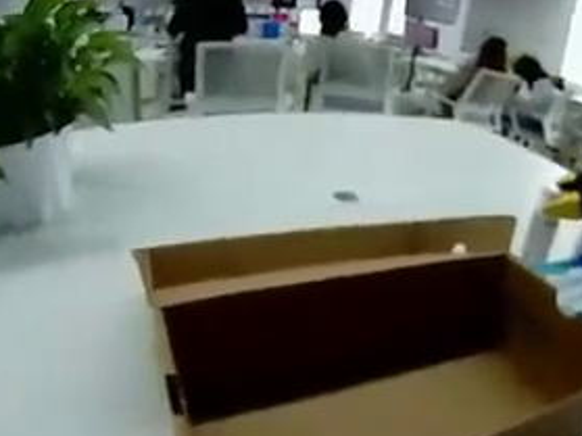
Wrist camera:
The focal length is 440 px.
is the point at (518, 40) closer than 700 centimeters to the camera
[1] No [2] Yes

[2] Yes

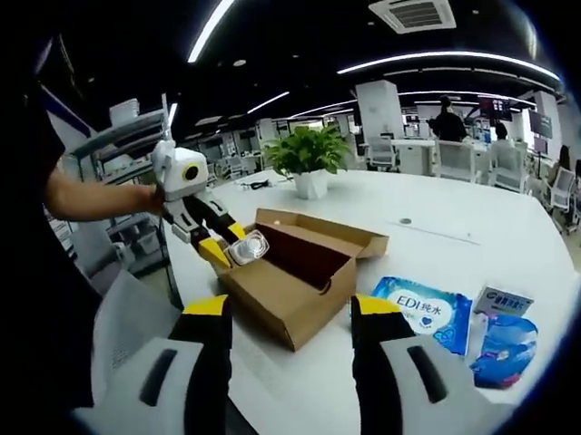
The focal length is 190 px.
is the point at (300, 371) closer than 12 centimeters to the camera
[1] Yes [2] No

[2] No

